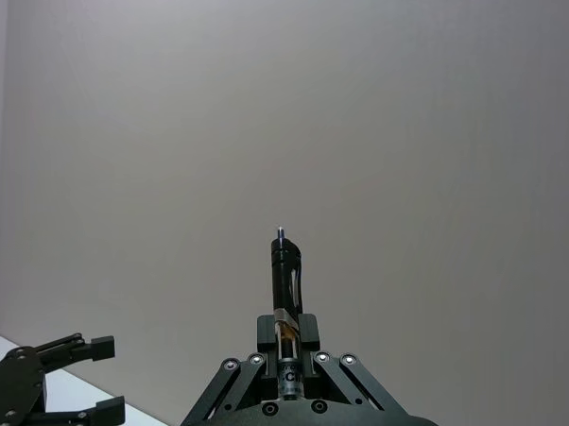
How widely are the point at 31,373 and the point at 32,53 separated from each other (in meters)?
0.659

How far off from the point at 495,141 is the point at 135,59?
487 millimetres

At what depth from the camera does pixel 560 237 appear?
11.42 inches

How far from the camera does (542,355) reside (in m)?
0.295

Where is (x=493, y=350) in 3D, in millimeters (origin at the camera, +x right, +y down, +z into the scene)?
(175, 116, 311)

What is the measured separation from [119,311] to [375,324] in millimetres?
392

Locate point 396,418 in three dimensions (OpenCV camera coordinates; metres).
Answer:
(0.028, 0.051, 0.092)

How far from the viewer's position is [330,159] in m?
0.388

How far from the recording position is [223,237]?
45.9 centimetres

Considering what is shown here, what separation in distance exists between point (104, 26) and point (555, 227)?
651mm

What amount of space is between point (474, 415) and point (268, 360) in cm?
27.6

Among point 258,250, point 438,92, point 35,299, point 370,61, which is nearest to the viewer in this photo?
point 438,92

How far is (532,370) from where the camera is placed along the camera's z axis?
11.72 inches

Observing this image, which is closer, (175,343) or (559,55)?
(559,55)

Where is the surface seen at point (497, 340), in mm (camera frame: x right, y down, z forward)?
(178, 107, 310)

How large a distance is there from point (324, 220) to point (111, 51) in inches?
17.43

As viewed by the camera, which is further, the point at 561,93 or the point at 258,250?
the point at 258,250

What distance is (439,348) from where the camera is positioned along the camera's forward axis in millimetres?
333

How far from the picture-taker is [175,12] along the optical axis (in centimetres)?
50.4

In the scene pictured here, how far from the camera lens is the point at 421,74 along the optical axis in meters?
0.343

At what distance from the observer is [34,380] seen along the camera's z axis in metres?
0.262

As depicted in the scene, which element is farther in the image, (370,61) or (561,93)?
(370,61)

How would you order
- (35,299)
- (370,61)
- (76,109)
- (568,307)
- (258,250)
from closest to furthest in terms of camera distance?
(568,307) → (370,61) → (258,250) → (76,109) → (35,299)
